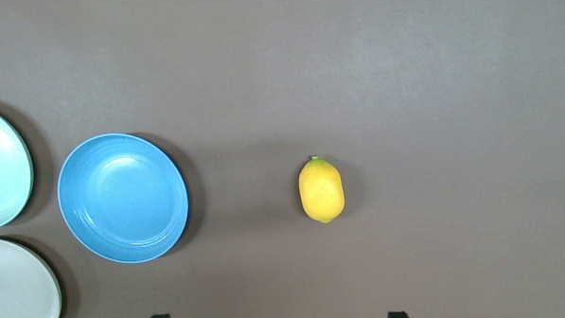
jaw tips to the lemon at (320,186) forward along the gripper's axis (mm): 316
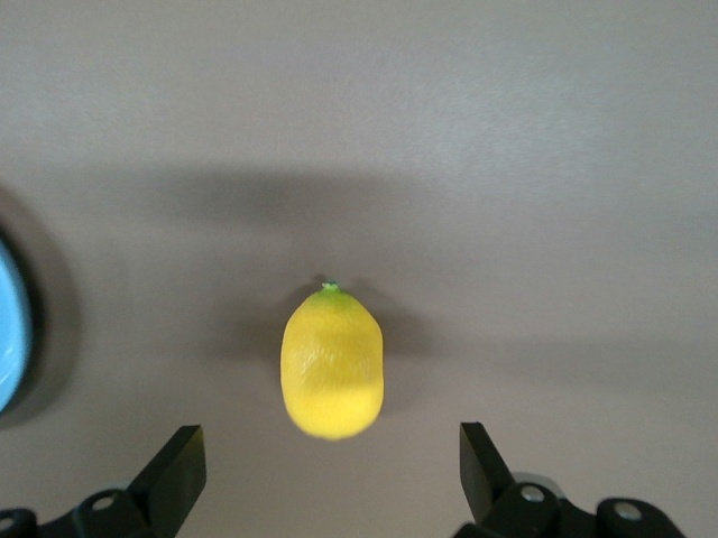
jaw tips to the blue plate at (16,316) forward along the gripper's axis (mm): 123
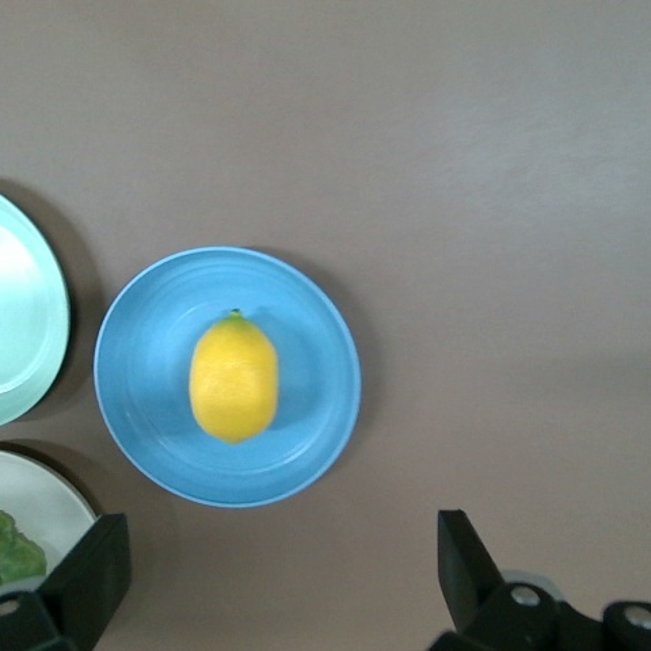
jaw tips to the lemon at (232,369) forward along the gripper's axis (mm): 178
